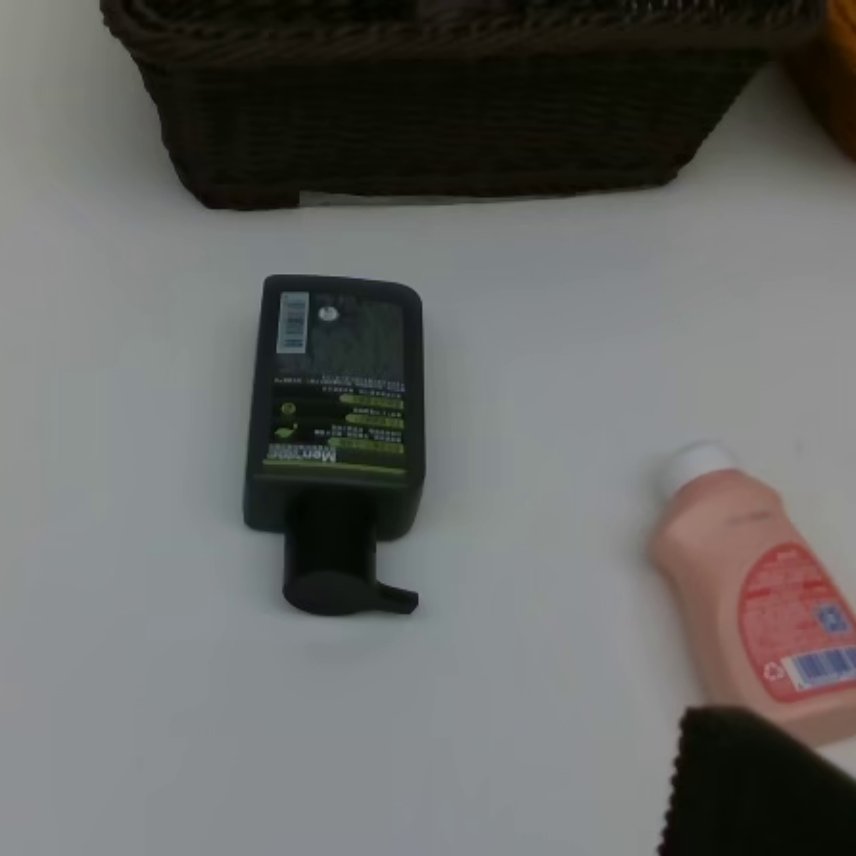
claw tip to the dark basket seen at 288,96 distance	38.9 centimeters
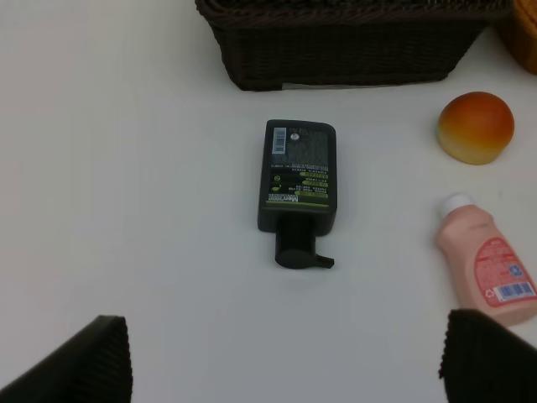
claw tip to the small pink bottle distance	29.9 centimeters
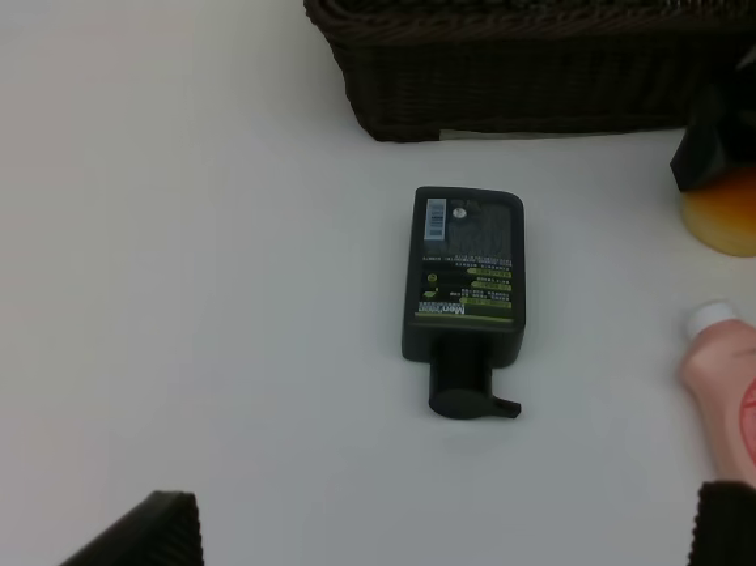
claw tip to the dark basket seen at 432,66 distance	38.9 centimeters
